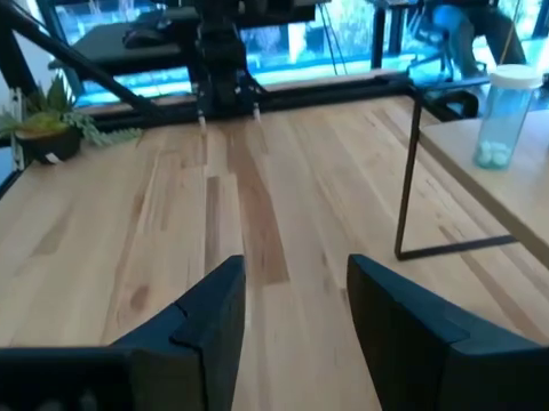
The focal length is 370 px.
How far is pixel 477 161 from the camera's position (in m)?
0.25

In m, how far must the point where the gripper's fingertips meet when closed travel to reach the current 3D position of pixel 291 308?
0.25

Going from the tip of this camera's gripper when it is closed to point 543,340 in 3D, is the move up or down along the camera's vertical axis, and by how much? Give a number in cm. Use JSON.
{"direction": "down", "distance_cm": 9.3}

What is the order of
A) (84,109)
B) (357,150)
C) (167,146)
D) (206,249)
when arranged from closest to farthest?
(206,249)
(357,150)
(167,146)
(84,109)

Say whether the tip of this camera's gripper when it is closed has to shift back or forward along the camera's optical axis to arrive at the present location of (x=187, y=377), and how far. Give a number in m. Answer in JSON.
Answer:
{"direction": "back", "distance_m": 0.057}

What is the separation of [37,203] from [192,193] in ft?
0.76

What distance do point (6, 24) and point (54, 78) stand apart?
0.10 metres

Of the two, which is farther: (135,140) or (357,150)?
(135,140)

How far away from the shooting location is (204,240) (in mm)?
439

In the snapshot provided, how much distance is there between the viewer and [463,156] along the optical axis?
10.40 inches

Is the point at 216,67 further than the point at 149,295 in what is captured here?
Yes

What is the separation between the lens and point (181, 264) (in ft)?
1.34

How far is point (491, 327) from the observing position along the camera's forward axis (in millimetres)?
64

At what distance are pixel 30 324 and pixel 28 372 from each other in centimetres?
39.7

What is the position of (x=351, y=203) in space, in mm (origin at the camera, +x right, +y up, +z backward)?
(98, 2, -476)

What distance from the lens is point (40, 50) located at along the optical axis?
654 mm

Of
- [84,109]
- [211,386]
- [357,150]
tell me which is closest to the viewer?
[211,386]

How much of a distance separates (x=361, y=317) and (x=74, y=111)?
69.2 cm

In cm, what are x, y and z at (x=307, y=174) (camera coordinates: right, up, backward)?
(4.8, 4.6, -54.4)

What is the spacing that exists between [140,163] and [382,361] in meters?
0.59

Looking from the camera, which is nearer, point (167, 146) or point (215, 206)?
point (215, 206)

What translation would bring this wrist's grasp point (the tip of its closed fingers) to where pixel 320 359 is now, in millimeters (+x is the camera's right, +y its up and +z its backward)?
(30, -108, -196)

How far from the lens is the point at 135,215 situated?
49.1 centimetres

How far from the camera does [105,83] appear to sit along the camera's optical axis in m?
0.67

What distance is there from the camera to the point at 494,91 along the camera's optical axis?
0.737ft

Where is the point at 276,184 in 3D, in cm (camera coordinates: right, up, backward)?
(0.2, 3.0, -52.7)

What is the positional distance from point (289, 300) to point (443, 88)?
8.95 inches
